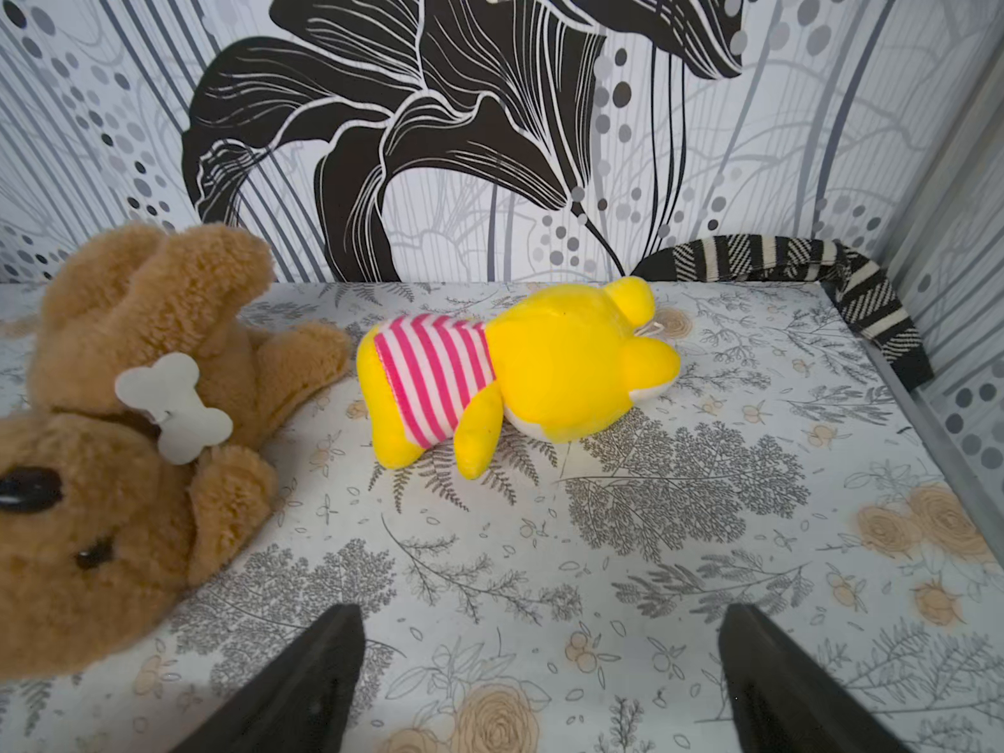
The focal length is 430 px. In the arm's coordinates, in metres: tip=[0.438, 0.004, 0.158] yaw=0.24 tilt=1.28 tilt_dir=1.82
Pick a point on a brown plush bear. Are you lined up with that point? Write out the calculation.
Brown plush bear: pixel (81, 530)
Going straight down, the gripper lands at: (551, 749)
Error right in the image ≈ -0.197 m
Error up in the image ≈ 0.054 m
Image right, in the arm's axes = (cos(yaw), sin(yaw)) = (cos(0.24), sin(0.24)) = (0.971, 0.238)
Image up, in the arm's axes = (-sin(yaw), cos(yaw)) = (-0.238, 0.971)
Move = error right × image right + error up × image up = -0.197 × (0.971, 0.238) + 0.054 × (-0.238, 0.971) = (-0.204, 0.006) m
New position = tip + move = (0.438, 0.004) + (-0.204, 0.006) = (0.234, 0.010) m
Length of the move = √((-0.204)² + 0.006²) = 0.204 m
Lined up (within 0.02 m)? 0.204 ≥ 0.02, so no
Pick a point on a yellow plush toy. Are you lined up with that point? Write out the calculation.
Yellow plush toy: pixel (557, 368)
Going straight down, the gripper lands at: (551, 749)
Error right in the image ≈ 0.006 m
Error up in the image ≈ 0.154 m
Image right, in the arm's axes = (cos(yaw), sin(yaw)) = (cos(0.24), sin(0.24)) = (0.971, 0.238)
Image up, in the arm's axes = (-sin(yaw), cos(yaw)) = (-0.238, 0.971)
Move = error right × image right + error up × image up = 0.006 × (0.971, 0.238) + 0.154 × (-0.238, 0.971) = (-0.031, 0.151) m
New position = tip + move = (0.438, 0.004) + (-0.031, 0.151) = (0.407, 0.155) m
Length of the move = √((-0.031)² + 0.151²) = 0.154 m
Lined up (within 0.02 m)? 0.154 ≥ 0.02, so no
